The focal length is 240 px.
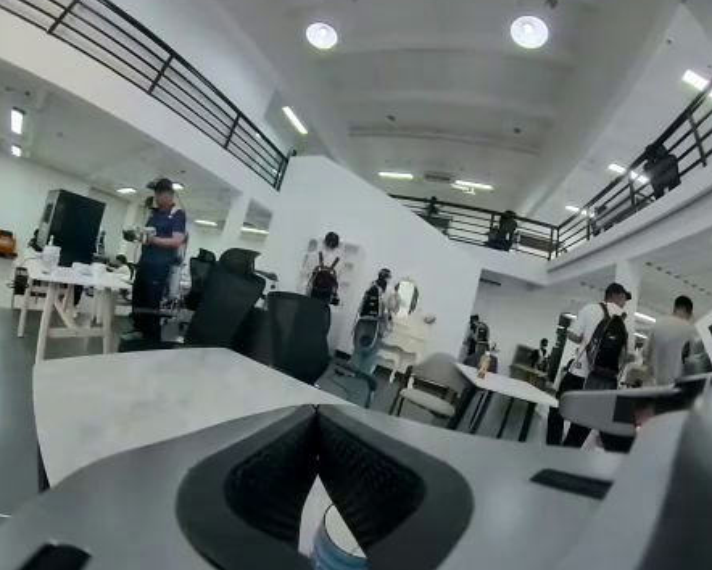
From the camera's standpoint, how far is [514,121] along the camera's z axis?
4470 millimetres

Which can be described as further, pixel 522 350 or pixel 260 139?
pixel 522 350

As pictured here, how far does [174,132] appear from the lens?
2.184 meters

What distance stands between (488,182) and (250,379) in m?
8.317

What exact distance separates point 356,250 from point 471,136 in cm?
464.8

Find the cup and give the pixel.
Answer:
(335, 562)

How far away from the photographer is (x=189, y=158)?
2.489m

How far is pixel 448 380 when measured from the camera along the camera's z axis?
179.8 cm

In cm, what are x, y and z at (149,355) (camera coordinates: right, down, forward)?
(-52.8, 18.5, 47.8)

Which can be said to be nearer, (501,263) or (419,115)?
(501,263)

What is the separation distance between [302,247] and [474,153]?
538.7 centimetres

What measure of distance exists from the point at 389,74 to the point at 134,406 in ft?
20.703

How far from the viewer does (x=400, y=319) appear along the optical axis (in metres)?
3.421

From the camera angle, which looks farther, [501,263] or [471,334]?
[471,334]

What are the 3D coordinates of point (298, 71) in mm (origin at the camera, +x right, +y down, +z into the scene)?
(-1007, -4430, 3979)

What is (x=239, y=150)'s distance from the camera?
11.203ft

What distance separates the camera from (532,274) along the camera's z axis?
4034 mm

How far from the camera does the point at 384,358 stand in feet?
11.030
